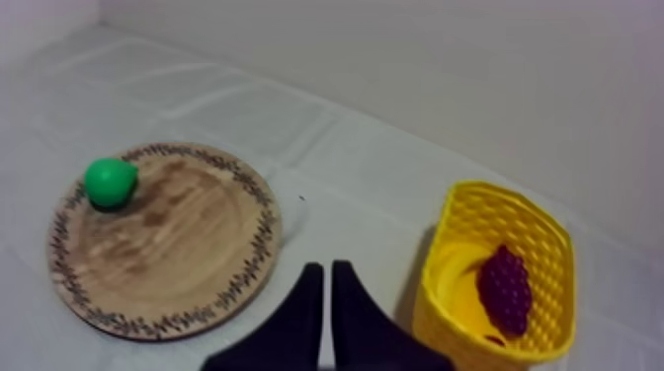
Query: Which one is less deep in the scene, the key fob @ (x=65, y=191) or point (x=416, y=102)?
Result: I can't spot any key fob.
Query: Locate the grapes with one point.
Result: (x=503, y=287)
